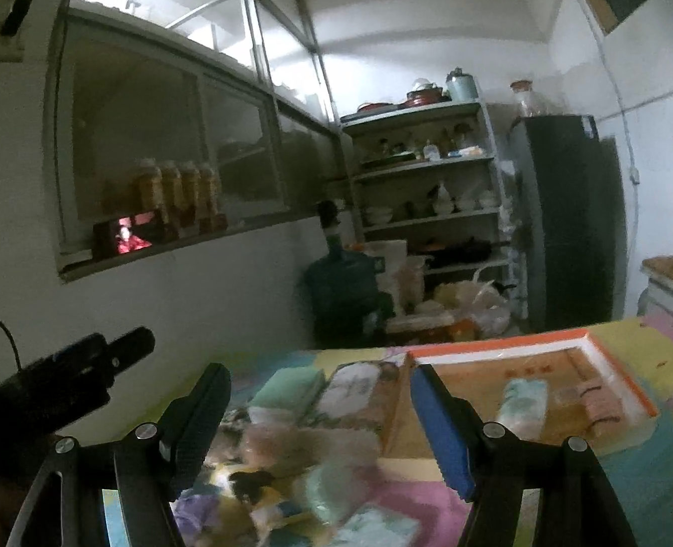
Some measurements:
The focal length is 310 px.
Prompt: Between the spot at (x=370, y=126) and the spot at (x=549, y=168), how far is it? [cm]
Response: I get 125cm.

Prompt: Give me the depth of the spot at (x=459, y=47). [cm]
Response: Estimated at 186cm.

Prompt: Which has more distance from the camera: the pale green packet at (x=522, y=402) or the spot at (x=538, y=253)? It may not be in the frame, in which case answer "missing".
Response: The spot at (x=538, y=253) is more distant.

